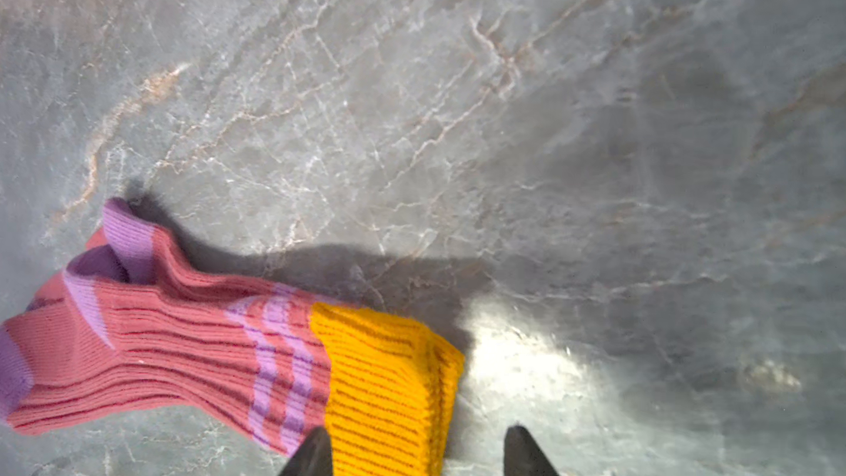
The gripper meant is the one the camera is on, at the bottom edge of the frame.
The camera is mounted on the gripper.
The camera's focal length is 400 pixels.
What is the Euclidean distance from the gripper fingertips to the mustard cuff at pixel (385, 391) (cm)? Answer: 3.3 centimeters, roughly.
